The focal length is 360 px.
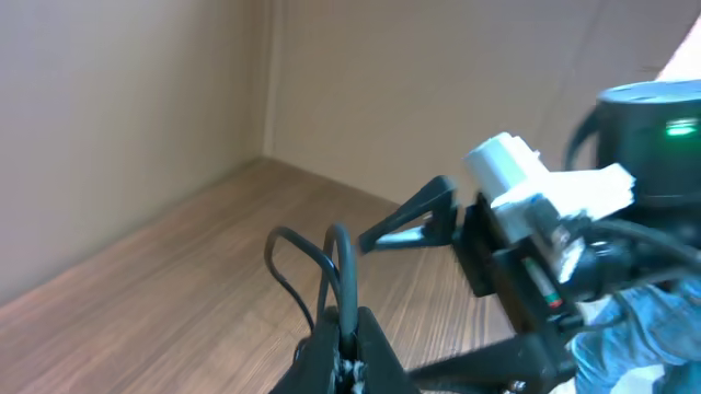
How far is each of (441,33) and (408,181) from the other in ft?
1.14

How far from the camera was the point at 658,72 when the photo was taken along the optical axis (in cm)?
63.1

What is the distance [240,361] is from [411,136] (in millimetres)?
599

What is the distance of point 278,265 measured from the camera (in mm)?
660

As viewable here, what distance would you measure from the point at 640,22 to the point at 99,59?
885 mm

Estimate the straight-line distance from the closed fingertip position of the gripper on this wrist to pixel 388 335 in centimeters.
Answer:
51.6

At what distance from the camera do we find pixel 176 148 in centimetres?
71.8

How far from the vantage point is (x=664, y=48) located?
0.61 meters

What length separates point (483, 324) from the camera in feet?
2.06

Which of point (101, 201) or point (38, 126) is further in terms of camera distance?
point (101, 201)

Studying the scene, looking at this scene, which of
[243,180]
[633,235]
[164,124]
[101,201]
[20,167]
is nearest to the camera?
[633,235]

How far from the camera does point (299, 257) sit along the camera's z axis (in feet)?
2.26

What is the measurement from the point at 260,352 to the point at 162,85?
49.1 centimetres

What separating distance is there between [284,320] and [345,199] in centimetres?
40.2

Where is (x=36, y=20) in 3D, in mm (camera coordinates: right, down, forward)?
(-389, -220, 435)

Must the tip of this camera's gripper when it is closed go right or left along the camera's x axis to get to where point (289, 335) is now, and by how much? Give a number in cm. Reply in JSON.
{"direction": "left", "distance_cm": 9.3}

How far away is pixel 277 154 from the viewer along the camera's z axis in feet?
3.36

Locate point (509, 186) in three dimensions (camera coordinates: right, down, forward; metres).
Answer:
(0.073, -0.005, 0.163)

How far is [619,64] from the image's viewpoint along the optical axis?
2.117 ft

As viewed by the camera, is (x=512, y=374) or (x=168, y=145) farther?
(x=168, y=145)

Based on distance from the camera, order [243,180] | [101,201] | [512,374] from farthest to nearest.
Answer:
[243,180] → [101,201] → [512,374]

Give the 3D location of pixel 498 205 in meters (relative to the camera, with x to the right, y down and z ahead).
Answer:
(0.069, 0.003, 0.166)

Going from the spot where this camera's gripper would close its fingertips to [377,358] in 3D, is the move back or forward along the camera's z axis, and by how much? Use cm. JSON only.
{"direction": "back", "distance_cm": 3.1}

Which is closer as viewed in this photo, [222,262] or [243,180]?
[222,262]

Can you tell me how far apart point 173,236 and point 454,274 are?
1.838 feet

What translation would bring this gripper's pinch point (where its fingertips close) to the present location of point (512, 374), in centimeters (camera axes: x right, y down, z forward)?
(7.8, 5.2, 7.4)

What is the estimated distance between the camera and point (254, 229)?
2.427ft
